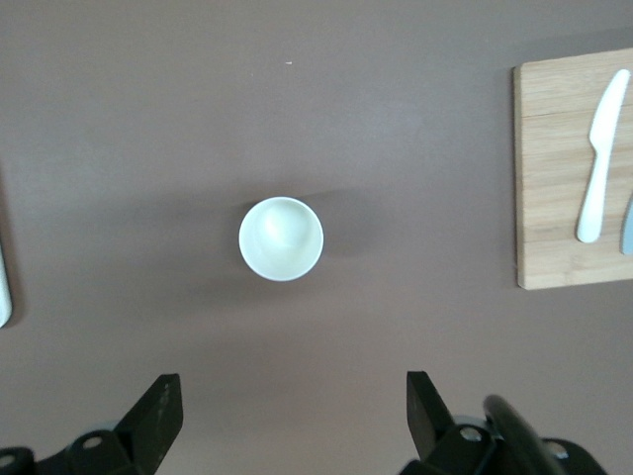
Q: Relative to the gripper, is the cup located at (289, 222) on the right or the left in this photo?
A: left
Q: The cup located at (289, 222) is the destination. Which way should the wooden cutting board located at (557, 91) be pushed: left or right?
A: left
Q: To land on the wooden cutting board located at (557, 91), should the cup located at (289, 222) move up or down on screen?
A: up
